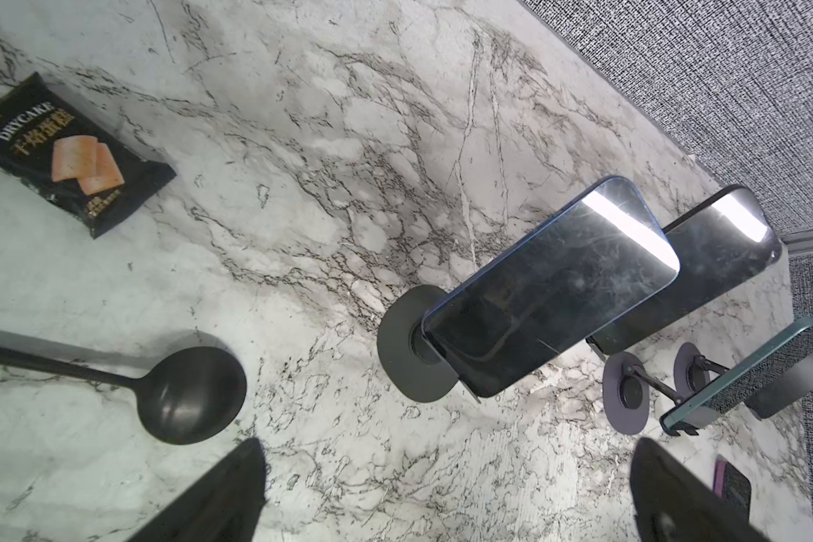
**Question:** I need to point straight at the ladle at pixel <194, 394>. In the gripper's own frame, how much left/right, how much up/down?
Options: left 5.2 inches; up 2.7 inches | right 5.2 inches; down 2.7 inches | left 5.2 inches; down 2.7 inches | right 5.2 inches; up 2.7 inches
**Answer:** left 5.2 inches; down 2.7 inches

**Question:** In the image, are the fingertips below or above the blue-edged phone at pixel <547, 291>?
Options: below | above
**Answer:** below

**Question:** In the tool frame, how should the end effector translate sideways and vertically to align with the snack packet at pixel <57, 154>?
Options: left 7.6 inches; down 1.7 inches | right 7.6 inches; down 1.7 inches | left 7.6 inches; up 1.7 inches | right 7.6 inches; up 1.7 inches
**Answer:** left 7.6 inches; up 1.7 inches

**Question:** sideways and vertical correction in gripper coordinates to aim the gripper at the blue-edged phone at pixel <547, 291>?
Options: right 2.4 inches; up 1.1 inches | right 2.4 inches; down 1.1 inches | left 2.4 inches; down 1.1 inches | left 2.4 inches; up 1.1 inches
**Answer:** right 2.4 inches; down 1.1 inches

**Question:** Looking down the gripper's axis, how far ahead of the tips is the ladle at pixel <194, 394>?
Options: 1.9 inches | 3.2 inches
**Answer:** 3.2 inches

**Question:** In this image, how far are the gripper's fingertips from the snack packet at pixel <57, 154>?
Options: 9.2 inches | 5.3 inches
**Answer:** 9.2 inches

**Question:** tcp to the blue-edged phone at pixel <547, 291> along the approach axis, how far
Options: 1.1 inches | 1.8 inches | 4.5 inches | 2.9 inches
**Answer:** 4.5 inches

